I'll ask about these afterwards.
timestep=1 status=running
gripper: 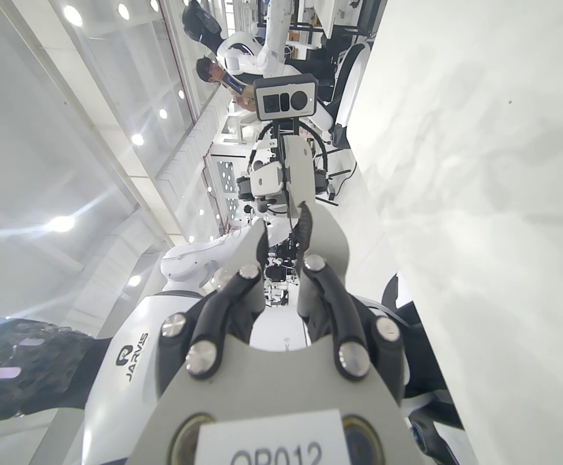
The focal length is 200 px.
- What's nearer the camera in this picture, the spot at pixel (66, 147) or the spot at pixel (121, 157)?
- the spot at pixel (66, 147)
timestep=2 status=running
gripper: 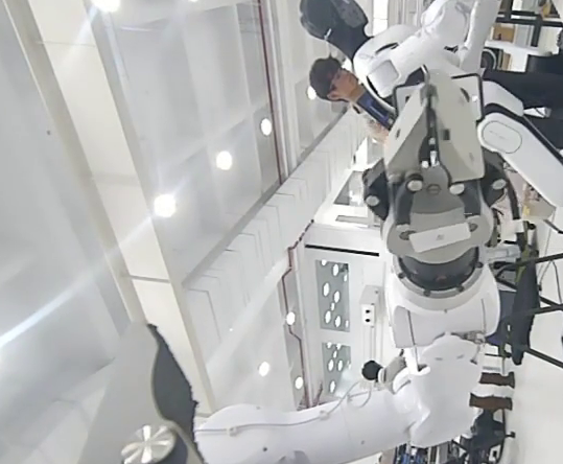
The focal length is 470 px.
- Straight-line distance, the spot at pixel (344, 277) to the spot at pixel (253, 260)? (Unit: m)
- about 1.07 m
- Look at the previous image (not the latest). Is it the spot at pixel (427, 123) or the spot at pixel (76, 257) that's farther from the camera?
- the spot at pixel (76, 257)
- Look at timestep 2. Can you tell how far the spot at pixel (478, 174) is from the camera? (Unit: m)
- about 0.23 m
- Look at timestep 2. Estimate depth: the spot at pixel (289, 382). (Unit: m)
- about 5.40 m
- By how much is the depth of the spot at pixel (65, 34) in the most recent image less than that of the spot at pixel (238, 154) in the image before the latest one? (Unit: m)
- 1.33 m
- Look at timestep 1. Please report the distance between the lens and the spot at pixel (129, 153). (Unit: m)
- about 2.84 m
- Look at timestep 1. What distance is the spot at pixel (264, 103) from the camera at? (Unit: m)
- about 0.20 m
